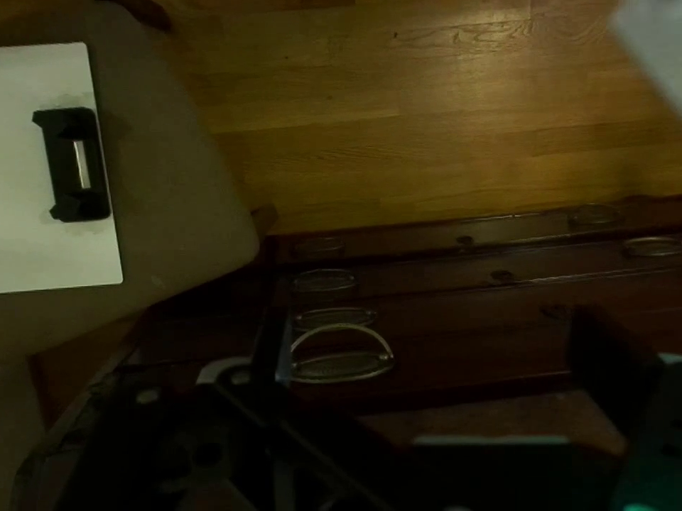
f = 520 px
the surface at [469, 370] distance from viewpoint - 474 mm
the surface at [6, 438] distance from viewpoint - 1066 mm
the surface at [305, 122] distance from viewpoint - 1139 mm
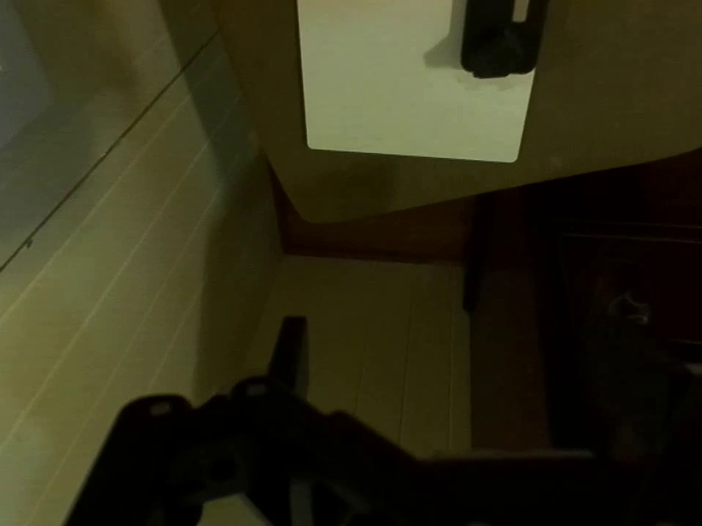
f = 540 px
the surface at [30, 71] distance from viewpoint - 407 mm
the surface at [425, 292] distance from viewpoint - 1165 mm
the surface at [108, 403] distance from viewpoint - 597 mm
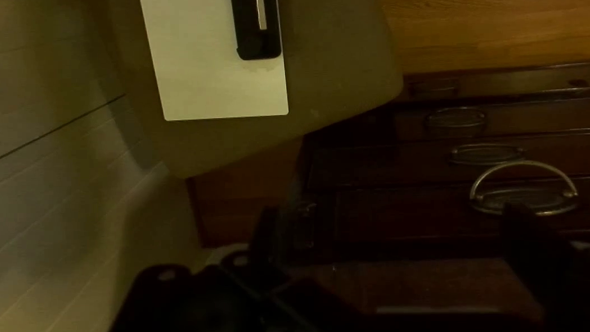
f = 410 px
the surface at [228, 224] distance from viewpoint - 1306 mm
the surface at [428, 157] distance from viewpoint - 537 mm
the surface at [300, 25] distance from viewpoint - 590 mm
